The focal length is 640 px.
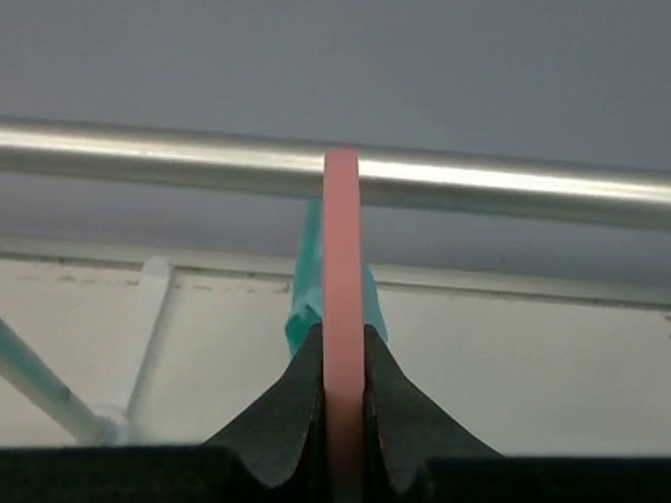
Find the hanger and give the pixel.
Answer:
[341,256]

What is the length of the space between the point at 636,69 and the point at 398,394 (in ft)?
1.384

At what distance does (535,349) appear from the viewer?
61.7 centimetres

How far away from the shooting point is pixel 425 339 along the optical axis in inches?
24.67

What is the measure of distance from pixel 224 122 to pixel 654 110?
34.0cm

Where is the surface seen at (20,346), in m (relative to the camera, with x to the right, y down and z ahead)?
(-0.196, 0.059, 0.396)

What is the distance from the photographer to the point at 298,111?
514 mm

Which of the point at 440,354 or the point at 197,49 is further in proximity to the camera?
the point at 440,354

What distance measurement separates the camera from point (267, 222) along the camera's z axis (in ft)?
2.126

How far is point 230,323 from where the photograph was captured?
2.111 ft

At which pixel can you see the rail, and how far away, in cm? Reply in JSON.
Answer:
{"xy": [66, 140], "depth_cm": 20.9}

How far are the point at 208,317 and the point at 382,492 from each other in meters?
0.624

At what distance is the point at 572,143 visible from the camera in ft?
1.660

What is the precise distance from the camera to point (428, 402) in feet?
0.322

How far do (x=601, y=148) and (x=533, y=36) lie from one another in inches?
5.11

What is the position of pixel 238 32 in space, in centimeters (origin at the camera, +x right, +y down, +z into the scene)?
(-6.9, -15.7, 45.4)

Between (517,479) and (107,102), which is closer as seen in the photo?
(517,479)

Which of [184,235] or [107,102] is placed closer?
[107,102]

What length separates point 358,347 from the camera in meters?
0.108
